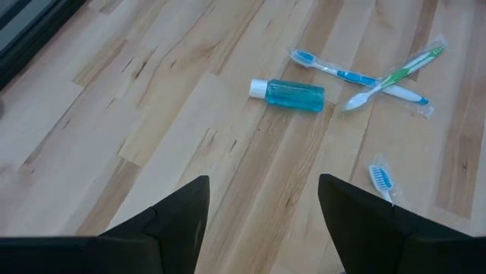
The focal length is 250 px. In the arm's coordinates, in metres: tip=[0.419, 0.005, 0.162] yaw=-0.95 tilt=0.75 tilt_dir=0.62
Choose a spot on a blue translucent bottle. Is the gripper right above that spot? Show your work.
Blue translucent bottle: pixel (296, 95)
Spot straight below the gripper: (255, 219)
Offset right in the picture ≈ 0.051 m
Offset up in the picture ≈ 0.140 m
Picture right, in the arm's axes = (cos(yaw), sin(yaw)) = (cos(-0.95), sin(-0.95)) = (0.582, -0.813)
Picture up, in the arm's axes = (-sin(yaw), cos(yaw)) = (0.813, 0.582)
Move = offset right × picture right + offset up × picture up = 0.051 × (0.582, -0.813) + 0.140 × (0.813, 0.582) = (0.144, 0.040) m
Goal = tip + move = (0.419, 0.005) + (0.144, 0.040) = (0.563, 0.045) m
Length of the move = √(0.144² + 0.040²) = 0.149 m
Lined up (within 0.02 m)? 0.149 ≥ 0.02, so no
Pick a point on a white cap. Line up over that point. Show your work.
White cap: pixel (259, 84)
Spot straight below the gripper: (255, 219)
Offset right in the picture ≈ 0.007 m
Offset up in the picture ≈ 0.156 m
Picture right, in the arm's axes = (cos(yaw), sin(yaw)) = (cos(-0.95), sin(-0.95)) = (0.582, -0.813)
Picture up, in the arm's axes = (-sin(yaw), cos(yaw)) = (0.813, 0.582)
Move = offset right × picture right + offset up × picture up = 0.007 × (0.582, -0.813) + 0.156 × (0.813, 0.582) = (0.131, 0.085) m
Goal = tip + move = (0.419, 0.005) + (0.131, 0.085) = (0.550, 0.090) m
Length of the move = √(0.131² + 0.085²) = 0.156 m
Lined up before moving (within 0.02 m)? 0.156 ≥ 0.02, so no
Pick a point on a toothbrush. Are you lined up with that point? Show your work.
Toothbrush: pixel (304, 58)
Spot straight below the gripper: (255, 219)
Offset right in the picture ≈ 0.067 m
Offset up in the picture ≈ 0.197 m
Picture right, in the arm's axes = (cos(yaw), sin(yaw)) = (cos(-0.95), sin(-0.95)) = (0.582, -0.813)
Picture up, in the arm's axes = (-sin(yaw), cos(yaw)) = (0.813, 0.582)
Move = offset right × picture right + offset up × picture up = 0.067 × (0.582, -0.813) + 0.197 × (0.813, 0.582) = (0.199, 0.060) m
Goal = tip + move = (0.419, 0.005) + (0.199, 0.060) = (0.618, 0.065) m
Length of the move = √(0.199² + 0.060²) = 0.208 m
Lined up (within 0.02 m)? 0.208 ≥ 0.02, so no
